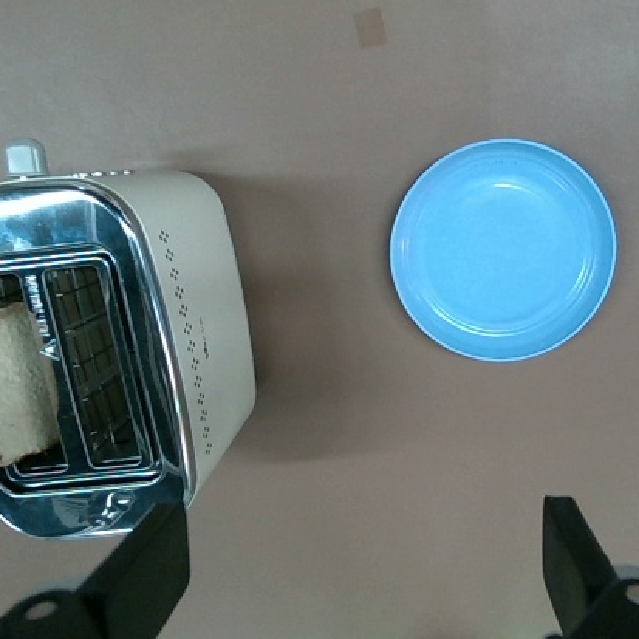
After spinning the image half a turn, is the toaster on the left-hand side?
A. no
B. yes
A. no
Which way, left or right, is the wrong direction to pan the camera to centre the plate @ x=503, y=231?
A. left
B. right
A. left
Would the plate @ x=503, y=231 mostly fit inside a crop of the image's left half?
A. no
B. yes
A. no
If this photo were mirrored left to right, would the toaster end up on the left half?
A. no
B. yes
A. no
